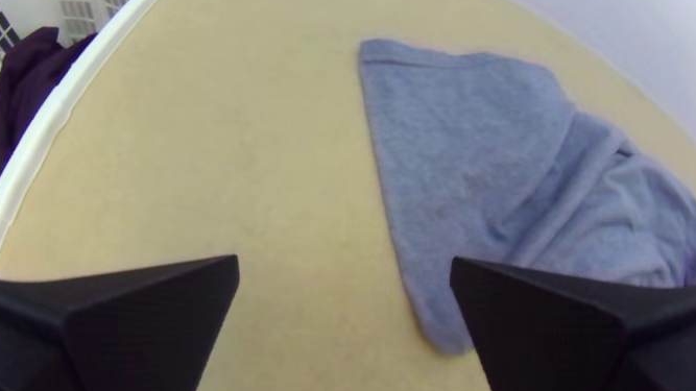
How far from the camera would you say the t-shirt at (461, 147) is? It's about 0.271 m away.
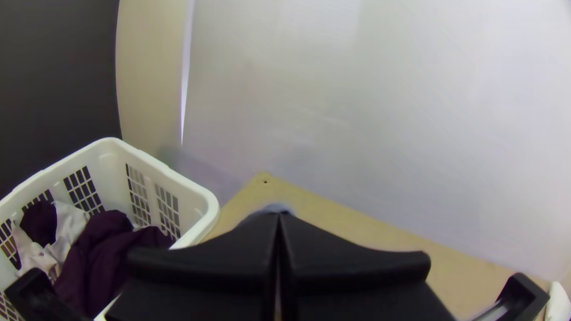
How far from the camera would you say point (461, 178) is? It's about 0.396 m away.
